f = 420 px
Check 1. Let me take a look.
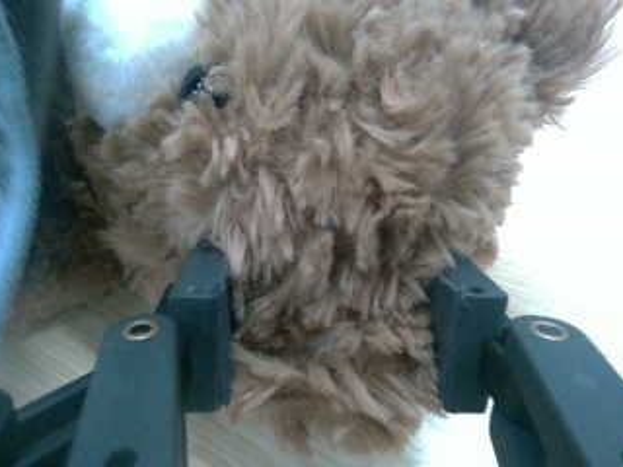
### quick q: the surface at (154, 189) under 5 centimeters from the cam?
no

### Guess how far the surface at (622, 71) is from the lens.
Its depth is about 24.3 centimeters.

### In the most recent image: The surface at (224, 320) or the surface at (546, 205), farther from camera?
That would be the surface at (546, 205).

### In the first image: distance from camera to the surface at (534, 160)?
Estimated at 19.6 centimeters.

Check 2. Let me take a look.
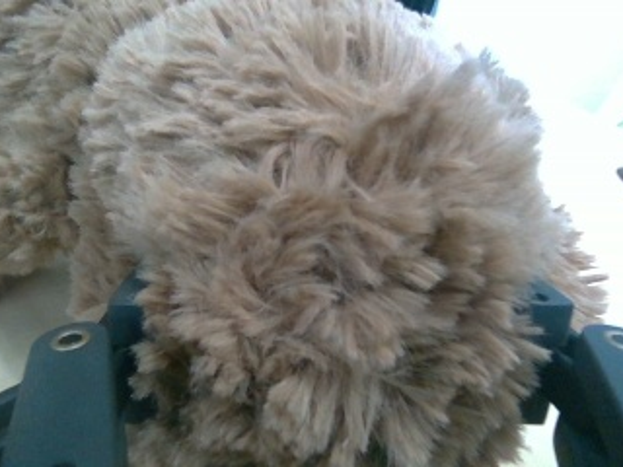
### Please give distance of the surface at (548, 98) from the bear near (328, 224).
Just about 45.8 centimeters.

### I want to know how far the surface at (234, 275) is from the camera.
About 6.5 centimeters from the camera.

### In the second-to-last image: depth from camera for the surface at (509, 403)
Its depth is about 7.1 centimeters.

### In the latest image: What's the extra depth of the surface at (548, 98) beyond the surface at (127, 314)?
Just about 36.7 centimeters.

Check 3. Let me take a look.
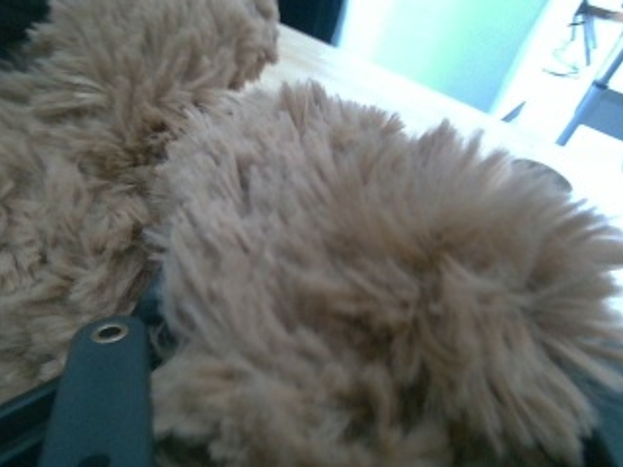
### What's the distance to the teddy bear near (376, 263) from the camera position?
It's 7.4 centimeters away.

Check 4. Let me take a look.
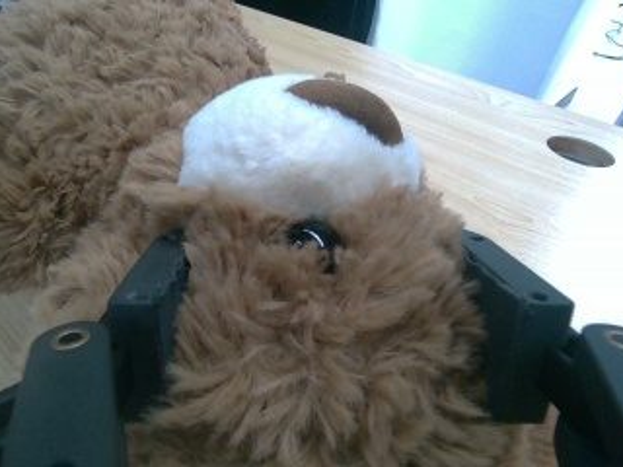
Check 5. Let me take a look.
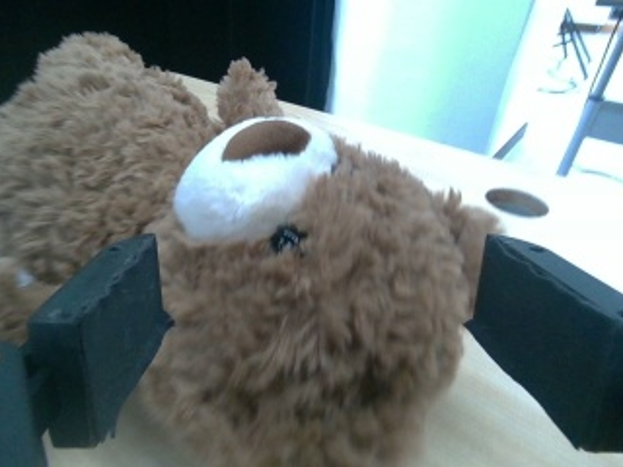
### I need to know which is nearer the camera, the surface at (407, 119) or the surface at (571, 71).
Should be the surface at (407, 119).

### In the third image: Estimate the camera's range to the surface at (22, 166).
Estimated at 12.8 centimeters.

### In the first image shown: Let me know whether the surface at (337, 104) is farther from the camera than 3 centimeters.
yes

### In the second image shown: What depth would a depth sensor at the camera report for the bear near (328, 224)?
It's roughly 6.6 centimeters from the lens.

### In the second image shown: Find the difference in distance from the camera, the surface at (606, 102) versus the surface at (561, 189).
Roughly 124.5 centimeters farther from the camera.

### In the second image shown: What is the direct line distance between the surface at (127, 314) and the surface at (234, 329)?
That's roughly 2.1 centimeters.

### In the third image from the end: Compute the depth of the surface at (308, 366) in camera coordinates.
Depth: 7.0 centimeters.

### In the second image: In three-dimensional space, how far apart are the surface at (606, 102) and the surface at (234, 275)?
It comes to 187.3 centimeters.

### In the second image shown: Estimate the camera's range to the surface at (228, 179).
Close to 6.7 centimeters.

